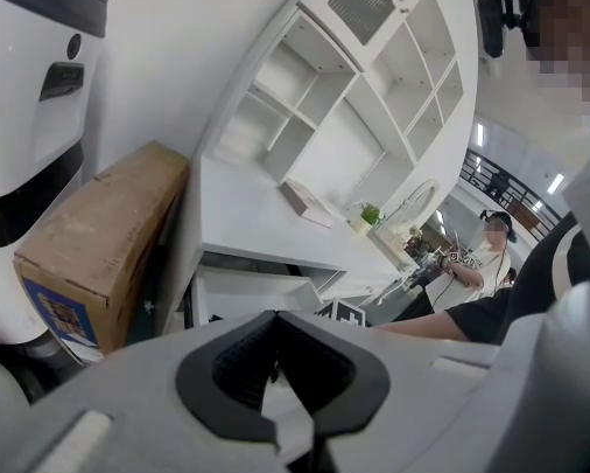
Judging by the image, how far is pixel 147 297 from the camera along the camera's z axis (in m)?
0.679

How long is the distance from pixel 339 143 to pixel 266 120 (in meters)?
0.442

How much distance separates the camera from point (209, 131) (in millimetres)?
469

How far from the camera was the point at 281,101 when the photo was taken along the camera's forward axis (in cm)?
43.7

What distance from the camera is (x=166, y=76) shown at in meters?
0.383

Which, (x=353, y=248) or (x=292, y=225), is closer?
(x=292, y=225)

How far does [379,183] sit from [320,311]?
3.468ft

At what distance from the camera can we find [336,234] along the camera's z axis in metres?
0.681

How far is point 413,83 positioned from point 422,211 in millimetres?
1749

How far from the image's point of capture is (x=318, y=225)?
0.608m

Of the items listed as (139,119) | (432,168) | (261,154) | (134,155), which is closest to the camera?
(134,155)

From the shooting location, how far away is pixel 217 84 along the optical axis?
0.478 meters

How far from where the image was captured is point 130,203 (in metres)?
0.257

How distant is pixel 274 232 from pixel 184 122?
589mm

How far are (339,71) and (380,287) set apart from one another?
3.312 ft

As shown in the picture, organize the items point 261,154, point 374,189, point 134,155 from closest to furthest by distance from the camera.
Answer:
point 134,155
point 261,154
point 374,189

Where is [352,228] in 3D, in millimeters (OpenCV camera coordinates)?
(339, -46, 1016)

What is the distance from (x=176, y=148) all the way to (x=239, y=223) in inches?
21.88

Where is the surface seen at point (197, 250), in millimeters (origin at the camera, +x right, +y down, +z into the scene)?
(-143, 22, 235)

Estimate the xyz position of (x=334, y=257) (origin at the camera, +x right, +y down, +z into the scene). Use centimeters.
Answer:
(10.7, 5.8, 48.0)

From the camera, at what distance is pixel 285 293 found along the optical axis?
0.537 m

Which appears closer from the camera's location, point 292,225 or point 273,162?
point 292,225

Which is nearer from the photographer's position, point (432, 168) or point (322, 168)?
point (322, 168)
